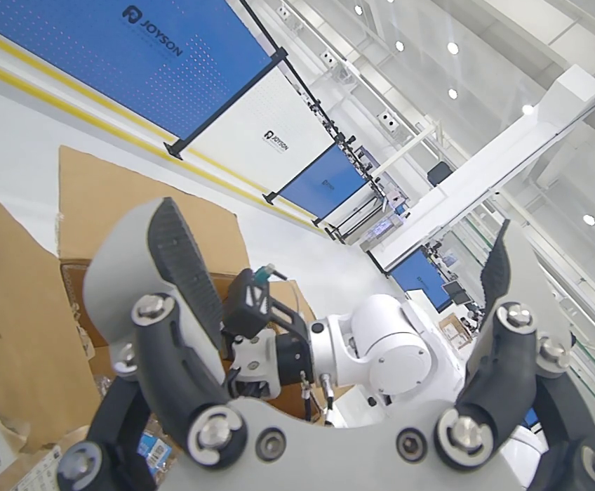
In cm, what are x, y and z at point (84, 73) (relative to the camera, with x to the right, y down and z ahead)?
(-122.9, -98.4, 194.1)

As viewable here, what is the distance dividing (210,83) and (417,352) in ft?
8.163

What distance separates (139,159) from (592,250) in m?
10.703

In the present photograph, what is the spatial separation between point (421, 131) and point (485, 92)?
2055 mm

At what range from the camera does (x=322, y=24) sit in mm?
9924

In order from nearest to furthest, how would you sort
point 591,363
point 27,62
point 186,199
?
point 186,199 → point 27,62 → point 591,363

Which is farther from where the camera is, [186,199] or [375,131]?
[375,131]

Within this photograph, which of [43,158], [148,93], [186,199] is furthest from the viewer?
[148,93]

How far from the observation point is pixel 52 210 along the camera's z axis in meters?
1.393

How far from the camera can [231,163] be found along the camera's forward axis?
3185 mm

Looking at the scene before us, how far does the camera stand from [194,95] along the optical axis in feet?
7.835

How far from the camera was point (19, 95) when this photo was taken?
1640mm

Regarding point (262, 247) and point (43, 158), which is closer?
point (43, 158)

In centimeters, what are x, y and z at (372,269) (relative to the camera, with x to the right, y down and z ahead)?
(150.0, 47.4, 660.0)

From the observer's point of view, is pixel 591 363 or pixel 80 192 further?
pixel 591 363

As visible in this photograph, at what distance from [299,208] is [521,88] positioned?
669.6cm

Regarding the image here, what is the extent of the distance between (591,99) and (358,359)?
783.8 cm

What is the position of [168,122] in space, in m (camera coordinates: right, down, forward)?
(-0.944, -0.901, 2.488)

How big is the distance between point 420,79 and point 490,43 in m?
2.467

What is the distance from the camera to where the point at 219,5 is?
1.921 meters

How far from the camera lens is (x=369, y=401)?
8.557ft

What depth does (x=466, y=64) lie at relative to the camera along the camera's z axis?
7.987 metres

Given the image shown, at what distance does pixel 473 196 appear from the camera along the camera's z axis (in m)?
6.842
